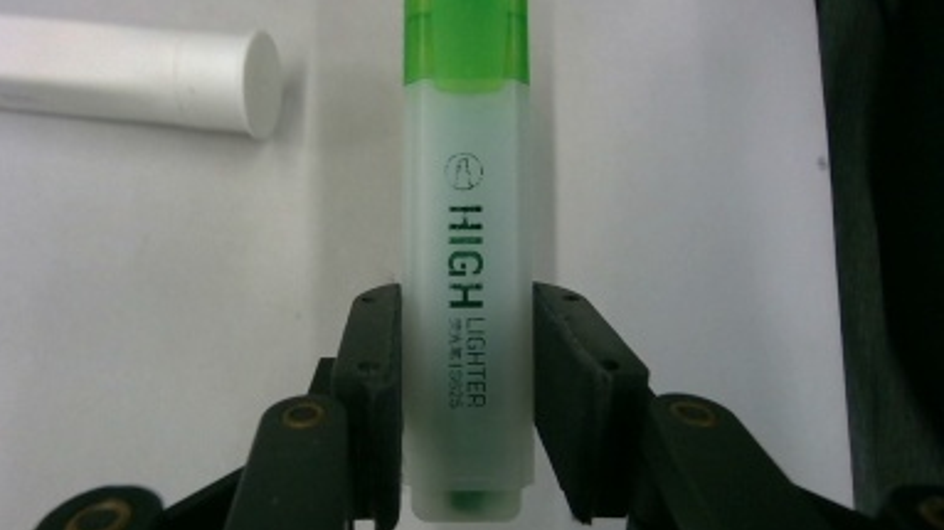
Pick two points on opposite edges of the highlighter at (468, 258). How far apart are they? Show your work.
Actual size: about 1.9 cm
Edge pixels: (405, 258), (528, 258)
Size in the image = 528 - 405 = 123 px
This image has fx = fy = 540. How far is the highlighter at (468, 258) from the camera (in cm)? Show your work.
Depth = focal length * actual size / size in the image = 540 * 1.9 / 123 = 8.3 cm
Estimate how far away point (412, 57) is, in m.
0.09
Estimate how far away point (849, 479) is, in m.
0.13
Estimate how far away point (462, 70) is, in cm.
8.2
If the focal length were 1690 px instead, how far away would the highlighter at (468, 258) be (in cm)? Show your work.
Depth = focal length * actual size / size in the image = 1690 * 1.9 / 123 = 26.1 cm
